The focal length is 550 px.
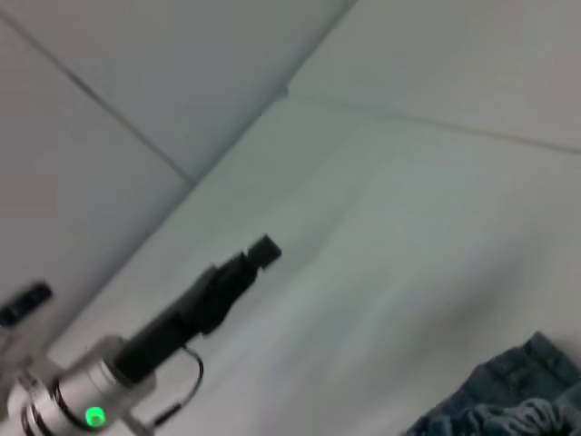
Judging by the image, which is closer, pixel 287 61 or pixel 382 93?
pixel 382 93

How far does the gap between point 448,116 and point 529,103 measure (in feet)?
0.283

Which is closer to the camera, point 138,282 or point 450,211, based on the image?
point 450,211

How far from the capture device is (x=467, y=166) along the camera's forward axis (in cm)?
53.4

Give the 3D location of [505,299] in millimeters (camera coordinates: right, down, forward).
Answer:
(161, 61, 426)

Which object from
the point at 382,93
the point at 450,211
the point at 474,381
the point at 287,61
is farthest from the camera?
the point at 287,61

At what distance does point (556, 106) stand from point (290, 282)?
12.17 inches

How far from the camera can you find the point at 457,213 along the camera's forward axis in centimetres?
50.7

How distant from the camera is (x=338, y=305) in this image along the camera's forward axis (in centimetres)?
52.4

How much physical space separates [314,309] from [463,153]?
0.214 meters

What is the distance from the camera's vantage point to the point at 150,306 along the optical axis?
71.8 centimetres

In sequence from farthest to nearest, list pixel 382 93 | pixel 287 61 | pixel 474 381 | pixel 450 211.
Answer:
pixel 287 61 > pixel 382 93 > pixel 450 211 > pixel 474 381

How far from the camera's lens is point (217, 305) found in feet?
1.399

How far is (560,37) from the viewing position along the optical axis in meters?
0.566

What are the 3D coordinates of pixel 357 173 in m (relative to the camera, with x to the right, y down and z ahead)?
(0.070, -0.054, 0.633)

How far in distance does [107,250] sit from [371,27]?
0.506 meters

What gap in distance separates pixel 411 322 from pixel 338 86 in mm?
422

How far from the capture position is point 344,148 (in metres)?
0.678

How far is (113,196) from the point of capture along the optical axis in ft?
2.518

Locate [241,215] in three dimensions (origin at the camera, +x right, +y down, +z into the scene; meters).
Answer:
(-0.072, -0.005, 0.725)

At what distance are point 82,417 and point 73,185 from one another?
40.1cm

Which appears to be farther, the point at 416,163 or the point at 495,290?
the point at 416,163

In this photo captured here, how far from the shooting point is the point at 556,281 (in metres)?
0.411
